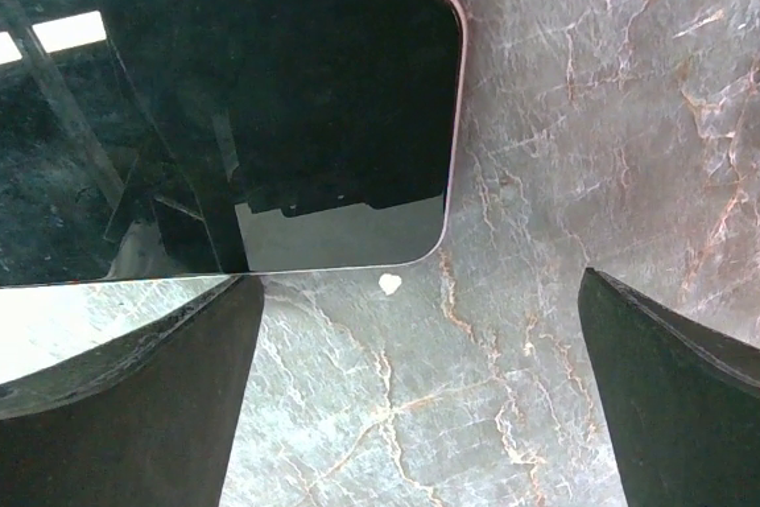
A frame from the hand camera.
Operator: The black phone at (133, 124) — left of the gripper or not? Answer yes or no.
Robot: Yes
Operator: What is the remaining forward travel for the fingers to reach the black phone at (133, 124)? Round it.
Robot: 1 cm
